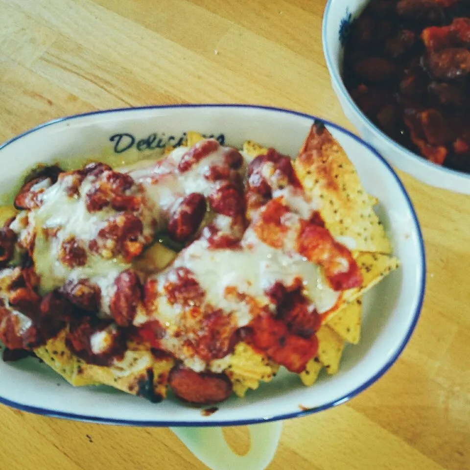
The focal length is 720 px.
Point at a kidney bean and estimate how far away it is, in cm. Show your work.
Pixel: (199, 386)
Endpoints: (169, 380), (231, 392)
Apparent size = √((231 − 169)² + (392 − 380)²) = 63 px
Physical size ≈ 2.1 cm
Distance from the camera = focal length × physical size ÷ apparent size = 720 × 2.1 ÷ 63 = 24.0 cm
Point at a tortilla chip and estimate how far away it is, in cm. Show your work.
Pixel: (339, 192)
Endpoints: (307, 136), (376, 251)
Apparent size = √((376 − 307)² + (251 − 136)²) = 134 px
Physical size ≈ 4.5 cm
Distance from the camera = focal length × physical size ÷ apparent size = 720 × 4.5 ÷ 134 = 24.2 cm
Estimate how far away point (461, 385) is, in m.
0.25
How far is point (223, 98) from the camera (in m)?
0.29
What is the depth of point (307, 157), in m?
0.24
